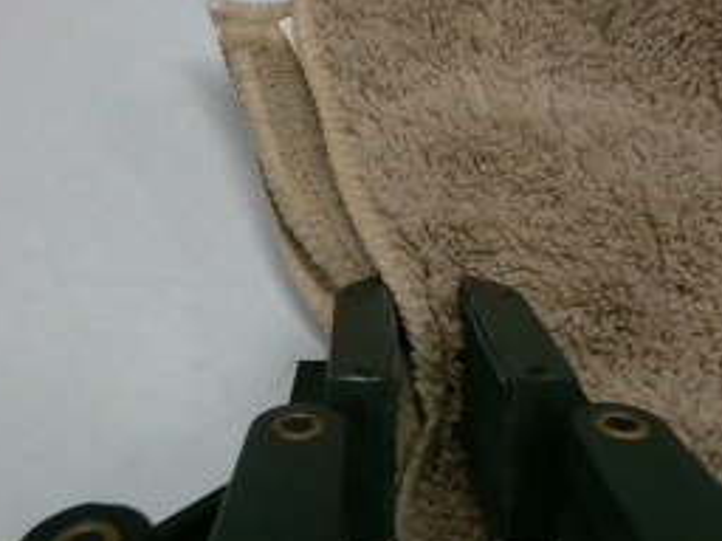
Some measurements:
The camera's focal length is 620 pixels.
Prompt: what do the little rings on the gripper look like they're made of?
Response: they look like they're made of a brassy metal.

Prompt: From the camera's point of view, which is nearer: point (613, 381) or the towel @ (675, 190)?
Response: Point (613, 381).

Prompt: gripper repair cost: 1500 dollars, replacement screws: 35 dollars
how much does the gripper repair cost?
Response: 1500 dollars

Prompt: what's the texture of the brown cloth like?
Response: fluffy and tufted

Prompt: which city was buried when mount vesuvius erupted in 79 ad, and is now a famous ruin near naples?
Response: that was pompeii.

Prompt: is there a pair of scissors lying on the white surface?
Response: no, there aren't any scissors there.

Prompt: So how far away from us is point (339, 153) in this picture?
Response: 0.118 meters.

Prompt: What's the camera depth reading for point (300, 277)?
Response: 0.107 meters.

